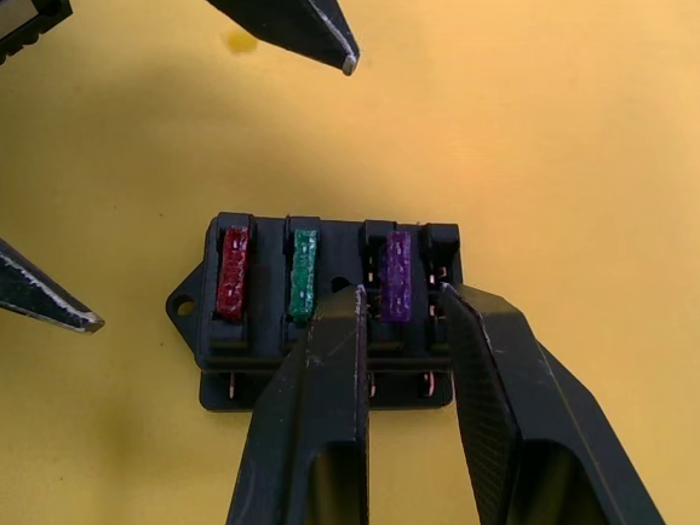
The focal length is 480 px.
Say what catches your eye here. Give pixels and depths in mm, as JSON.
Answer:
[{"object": "purple fuse", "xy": [396, 276], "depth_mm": 117}]

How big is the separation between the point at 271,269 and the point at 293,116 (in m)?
0.056

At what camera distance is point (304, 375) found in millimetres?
68

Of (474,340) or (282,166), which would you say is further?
(282,166)

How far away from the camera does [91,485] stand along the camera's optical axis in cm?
11.1

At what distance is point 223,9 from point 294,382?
0.099m

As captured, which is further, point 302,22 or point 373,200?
point 373,200

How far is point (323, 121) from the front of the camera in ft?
0.502

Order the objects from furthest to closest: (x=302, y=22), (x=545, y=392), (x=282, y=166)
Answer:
(x=282, y=166)
(x=302, y=22)
(x=545, y=392)

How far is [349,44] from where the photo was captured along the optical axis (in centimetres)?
10.5

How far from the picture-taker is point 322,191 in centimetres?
14.5

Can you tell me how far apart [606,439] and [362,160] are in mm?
110

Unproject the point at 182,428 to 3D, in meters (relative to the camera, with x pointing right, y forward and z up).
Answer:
(-0.041, 0.118, -0.041)

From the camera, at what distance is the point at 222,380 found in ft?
0.394

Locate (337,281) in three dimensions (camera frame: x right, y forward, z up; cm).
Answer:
(-0.3, 12.7, -0.5)

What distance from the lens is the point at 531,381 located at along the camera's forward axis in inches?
2.56

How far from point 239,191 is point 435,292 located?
6.4cm

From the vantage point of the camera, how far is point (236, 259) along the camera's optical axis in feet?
0.382
